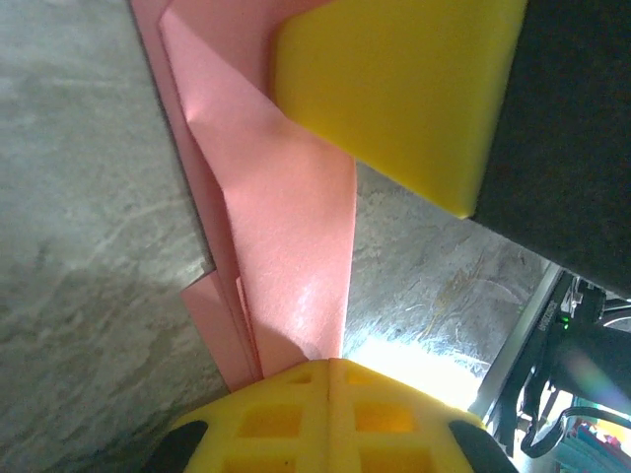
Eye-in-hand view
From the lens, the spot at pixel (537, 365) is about 12 inches away.
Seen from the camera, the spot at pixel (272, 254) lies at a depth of 3 inches.
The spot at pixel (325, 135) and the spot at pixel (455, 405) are 7 inches apart.
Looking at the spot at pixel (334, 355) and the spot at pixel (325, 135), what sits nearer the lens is the spot at pixel (325, 135).
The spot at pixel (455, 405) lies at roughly 7 inches from the camera.
